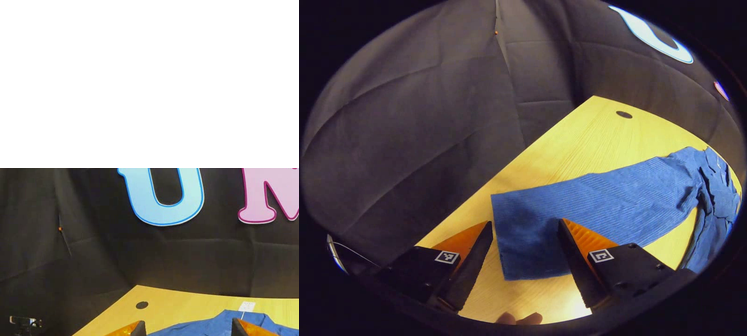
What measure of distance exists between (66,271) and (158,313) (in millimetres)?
580

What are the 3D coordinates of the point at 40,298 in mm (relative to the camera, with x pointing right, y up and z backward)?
(-638, -292, -881)

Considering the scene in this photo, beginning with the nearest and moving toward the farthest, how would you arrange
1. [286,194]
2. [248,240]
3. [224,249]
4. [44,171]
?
[286,194]
[248,240]
[224,249]
[44,171]

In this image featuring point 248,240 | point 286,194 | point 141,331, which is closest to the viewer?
point 141,331

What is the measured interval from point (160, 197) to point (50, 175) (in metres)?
0.66

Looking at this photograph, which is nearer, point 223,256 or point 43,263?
point 223,256

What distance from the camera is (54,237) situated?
2.864 ft

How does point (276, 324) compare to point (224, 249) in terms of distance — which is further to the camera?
point (224, 249)

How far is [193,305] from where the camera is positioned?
64.1 centimetres

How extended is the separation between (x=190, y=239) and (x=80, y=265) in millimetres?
605

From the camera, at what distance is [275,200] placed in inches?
15.60

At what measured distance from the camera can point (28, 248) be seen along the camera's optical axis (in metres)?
0.81

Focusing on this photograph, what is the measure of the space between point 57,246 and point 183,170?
2.446 ft

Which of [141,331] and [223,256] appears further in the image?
[223,256]

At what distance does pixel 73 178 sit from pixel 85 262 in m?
0.48

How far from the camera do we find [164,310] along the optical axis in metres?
0.65

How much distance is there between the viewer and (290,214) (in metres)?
0.39

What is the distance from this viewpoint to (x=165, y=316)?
0.61m

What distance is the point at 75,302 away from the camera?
38.84 inches

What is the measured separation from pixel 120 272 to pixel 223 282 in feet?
1.68

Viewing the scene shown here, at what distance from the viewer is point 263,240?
47.0 centimetres

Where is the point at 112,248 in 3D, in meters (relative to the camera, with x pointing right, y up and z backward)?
(-0.181, 0.015, -0.876)

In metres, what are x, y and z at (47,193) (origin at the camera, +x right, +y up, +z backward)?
(-0.554, 0.338, -0.810)
